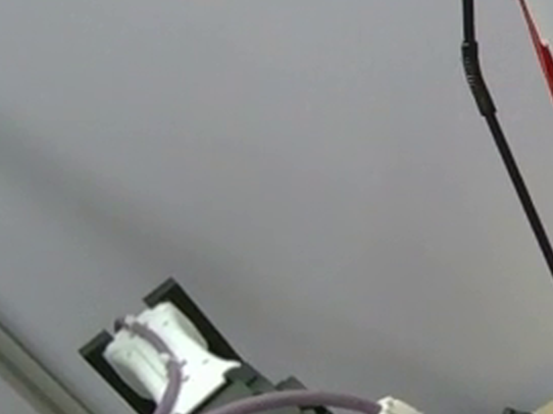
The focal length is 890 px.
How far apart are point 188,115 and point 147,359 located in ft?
0.88

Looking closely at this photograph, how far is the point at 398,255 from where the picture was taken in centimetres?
91.1

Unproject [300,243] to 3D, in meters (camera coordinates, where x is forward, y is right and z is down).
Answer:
(0.911, 0.027, 0.037)

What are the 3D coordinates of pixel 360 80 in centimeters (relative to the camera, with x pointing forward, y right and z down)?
(83.9, 7.9, -11.8)

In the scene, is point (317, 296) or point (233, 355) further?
point (317, 296)

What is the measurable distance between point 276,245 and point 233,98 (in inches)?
6.08

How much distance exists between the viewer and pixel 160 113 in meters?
0.87

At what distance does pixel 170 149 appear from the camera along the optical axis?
34.62 inches

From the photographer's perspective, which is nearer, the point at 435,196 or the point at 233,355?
the point at 233,355

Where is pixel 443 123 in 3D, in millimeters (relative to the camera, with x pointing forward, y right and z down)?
(849, 160, -81)

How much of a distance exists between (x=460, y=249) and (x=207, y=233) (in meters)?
0.25

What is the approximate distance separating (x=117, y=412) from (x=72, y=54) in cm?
37.4

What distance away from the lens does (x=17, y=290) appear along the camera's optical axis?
951 millimetres

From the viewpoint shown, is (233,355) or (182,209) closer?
(233,355)

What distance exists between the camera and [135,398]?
2.448ft

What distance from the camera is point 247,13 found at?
2.695ft

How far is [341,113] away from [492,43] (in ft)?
0.51

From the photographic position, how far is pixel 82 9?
83.3 cm

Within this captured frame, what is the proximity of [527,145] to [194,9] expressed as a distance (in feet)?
1.09

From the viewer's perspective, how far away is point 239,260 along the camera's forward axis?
922 mm

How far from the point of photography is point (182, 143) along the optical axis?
876 mm
